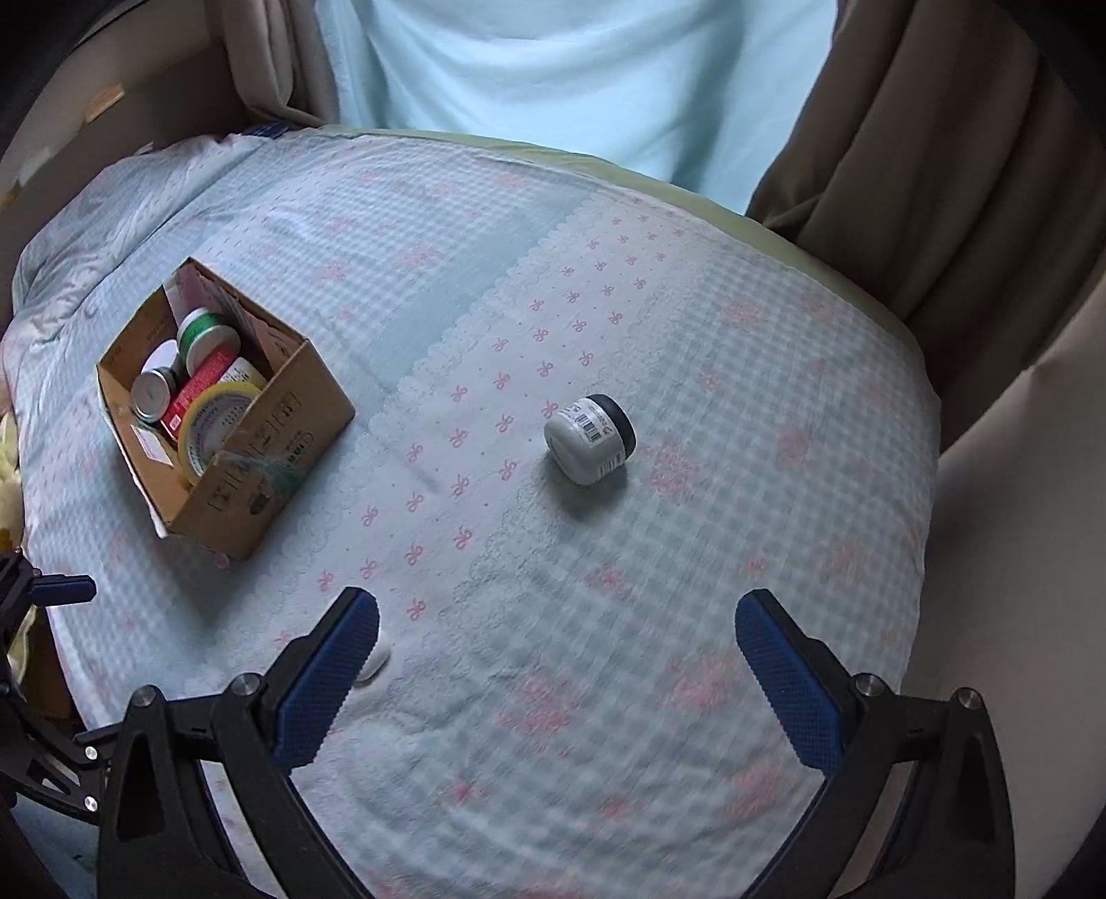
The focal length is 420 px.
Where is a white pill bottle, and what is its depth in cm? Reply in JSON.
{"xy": [589, 438], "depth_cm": 27.8}
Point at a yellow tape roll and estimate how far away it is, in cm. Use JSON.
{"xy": [220, 407], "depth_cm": 27.3}
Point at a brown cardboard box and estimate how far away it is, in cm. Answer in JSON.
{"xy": [301, 410], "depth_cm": 27.4}
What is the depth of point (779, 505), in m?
0.309
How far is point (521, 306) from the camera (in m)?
0.388
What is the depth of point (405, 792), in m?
0.217
